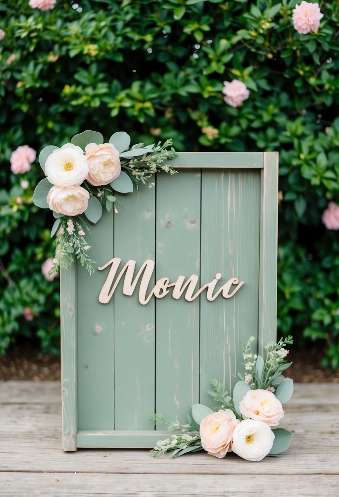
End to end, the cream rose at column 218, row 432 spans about 0.09 m.
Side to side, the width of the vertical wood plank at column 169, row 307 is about 0.08 m.
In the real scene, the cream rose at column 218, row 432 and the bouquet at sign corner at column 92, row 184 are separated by 0.53 m, point to point.
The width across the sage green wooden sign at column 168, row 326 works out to 0.40 m.
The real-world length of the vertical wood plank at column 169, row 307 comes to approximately 0.50 m.
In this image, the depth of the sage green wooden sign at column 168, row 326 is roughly 1.35 m.
